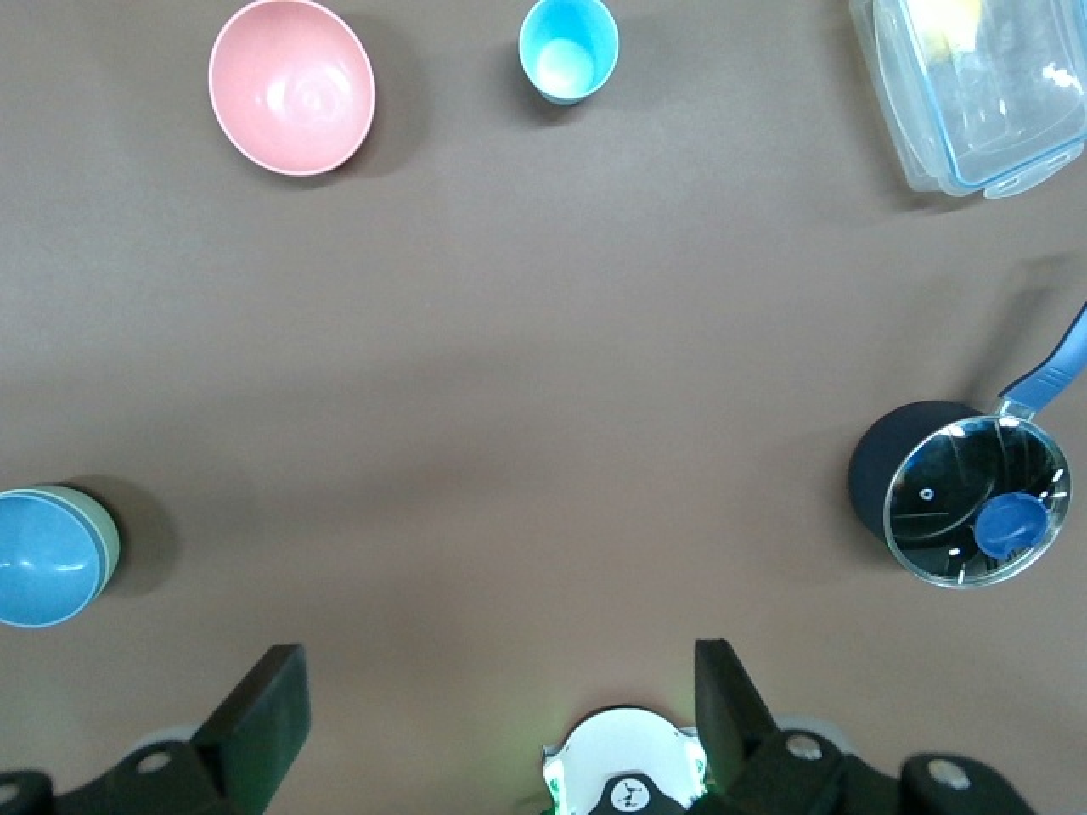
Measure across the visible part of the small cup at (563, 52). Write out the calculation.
Real span ≈ 8.1 cm
Edges: (520, 52), (617, 52)
Span in the image = 617 − 520 = 97 px
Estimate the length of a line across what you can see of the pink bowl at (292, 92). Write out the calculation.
Real span ≈ 13.4 cm
Edges: (209, 88), (374, 88)
Span in the image = 374 − 209 = 165 px
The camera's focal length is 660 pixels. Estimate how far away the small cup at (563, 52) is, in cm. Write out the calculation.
Depth = focal length × real span / span in the image = 660 × 8.1 / 97 = 55.1 cm
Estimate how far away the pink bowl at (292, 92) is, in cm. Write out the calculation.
Depth = focal length × real span / span in the image = 660 × 13.4 / 165 = 53.6 cm
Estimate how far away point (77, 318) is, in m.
0.63
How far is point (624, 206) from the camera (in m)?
0.61
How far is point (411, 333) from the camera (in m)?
0.64
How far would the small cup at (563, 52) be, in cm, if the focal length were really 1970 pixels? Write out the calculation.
Depth = focal length × real span / span in the image = 1970 × 8.1 / 97 = 164.5 cm
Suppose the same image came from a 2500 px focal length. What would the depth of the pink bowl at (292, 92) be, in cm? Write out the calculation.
Depth = focal length × real span / span in the image = 2500 × 13.4 / 165 = 203.0 cm
